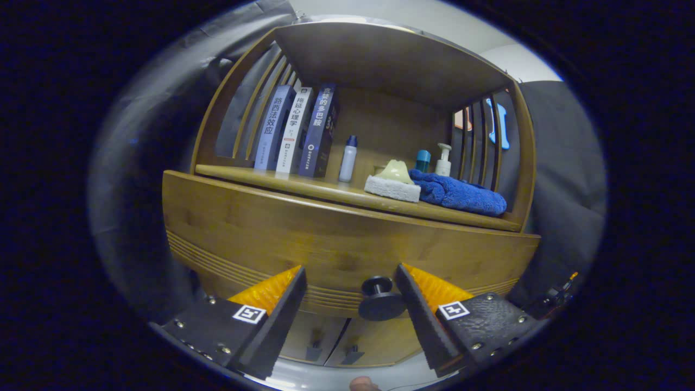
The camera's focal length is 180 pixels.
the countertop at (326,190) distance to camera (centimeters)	17.6
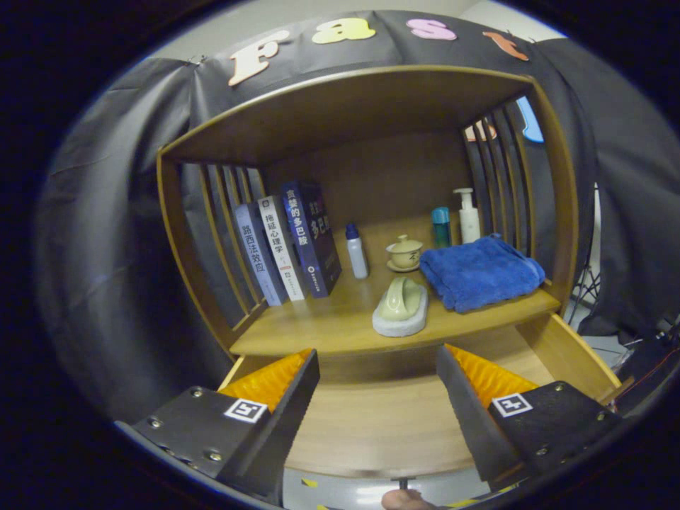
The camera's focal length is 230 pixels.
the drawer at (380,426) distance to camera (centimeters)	24.4
